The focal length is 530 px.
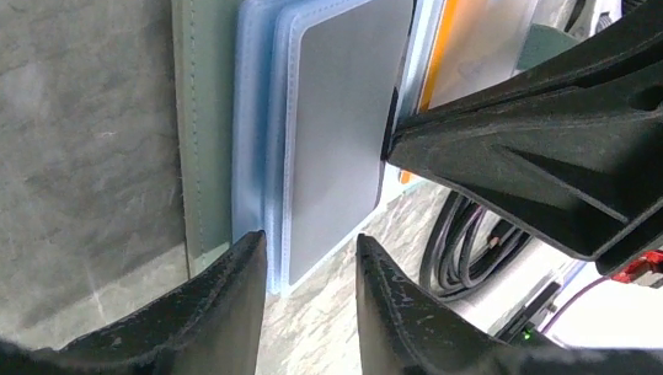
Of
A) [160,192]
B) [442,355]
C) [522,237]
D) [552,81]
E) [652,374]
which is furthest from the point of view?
[522,237]

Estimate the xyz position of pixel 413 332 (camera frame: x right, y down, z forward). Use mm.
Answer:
(12, 22, 80)

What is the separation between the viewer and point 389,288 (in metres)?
0.101

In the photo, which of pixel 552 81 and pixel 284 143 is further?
pixel 552 81

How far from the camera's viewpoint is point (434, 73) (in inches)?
7.01

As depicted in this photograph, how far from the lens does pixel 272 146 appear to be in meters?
0.134

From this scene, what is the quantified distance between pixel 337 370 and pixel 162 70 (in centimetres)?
20.7

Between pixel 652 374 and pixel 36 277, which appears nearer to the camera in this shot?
pixel 652 374

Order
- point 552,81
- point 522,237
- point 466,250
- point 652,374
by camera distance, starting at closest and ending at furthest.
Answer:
1. point 652,374
2. point 552,81
3. point 466,250
4. point 522,237

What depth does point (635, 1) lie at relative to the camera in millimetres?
290

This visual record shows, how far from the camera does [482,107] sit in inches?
6.88

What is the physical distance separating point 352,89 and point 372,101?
14 millimetres

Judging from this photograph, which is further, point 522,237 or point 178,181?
point 522,237

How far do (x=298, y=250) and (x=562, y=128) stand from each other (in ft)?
0.293

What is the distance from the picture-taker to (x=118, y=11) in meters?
0.102

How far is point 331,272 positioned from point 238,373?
112 millimetres

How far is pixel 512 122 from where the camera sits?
0.162 meters

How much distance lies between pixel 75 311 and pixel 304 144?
7.1cm

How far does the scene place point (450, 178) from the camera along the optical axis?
0.187m

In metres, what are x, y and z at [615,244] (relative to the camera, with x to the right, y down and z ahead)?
(0.096, 0.019, 0.179)

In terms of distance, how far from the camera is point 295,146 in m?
0.138

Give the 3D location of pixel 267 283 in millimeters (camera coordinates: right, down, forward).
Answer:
(-20, 30, 164)
